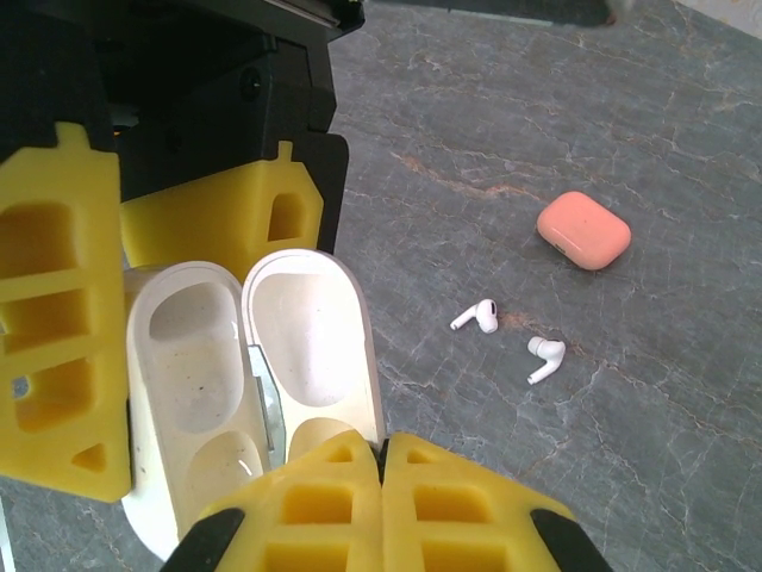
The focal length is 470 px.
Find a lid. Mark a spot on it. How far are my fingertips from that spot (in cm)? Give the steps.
Where the fingertips would meet: pixel (387, 457), depth ≈ 9.3 cm
Lid: pixel (313, 347), depth ≈ 8.8 cm
Ahead = object depth - fingertip depth = 8.8 - 9.3 = -0.5 cm
Right of the fingertips ≈ -1.4 cm
Down from the fingertips ≈ -2.3 cm
Distance = √(ahead² + right² + down²) = √((-0.5)² + (-1.4)² + (-2.3)²) = 2.7 cm
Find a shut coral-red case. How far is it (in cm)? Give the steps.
Location: (584, 229)
Edge pixels: (550, 204), (618, 257)
Size in pixels = √((618 - 550)² + (257 - 204)²) = 86 px
Physical size ≈ 5.9 cm
Depth = focal length · physical size / size in pixels = 470 · 5.9 / 86 = 32.2 cm
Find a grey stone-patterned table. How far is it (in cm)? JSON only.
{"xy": [620, 107], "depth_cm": 39.4}
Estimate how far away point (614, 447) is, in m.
0.274
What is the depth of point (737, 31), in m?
0.413
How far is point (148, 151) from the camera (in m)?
0.109
